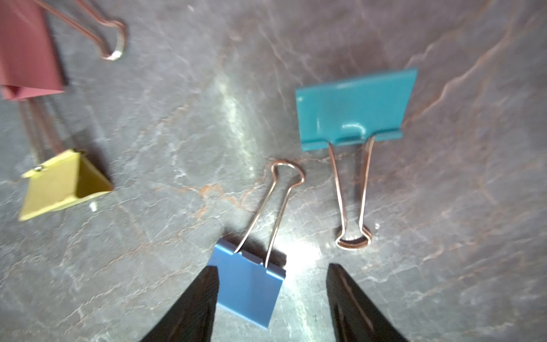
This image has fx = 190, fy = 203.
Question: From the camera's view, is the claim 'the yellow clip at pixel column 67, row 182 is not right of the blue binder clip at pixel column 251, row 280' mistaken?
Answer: No.

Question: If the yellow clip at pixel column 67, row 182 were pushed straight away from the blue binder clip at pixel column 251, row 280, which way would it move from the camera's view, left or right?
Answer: Left.

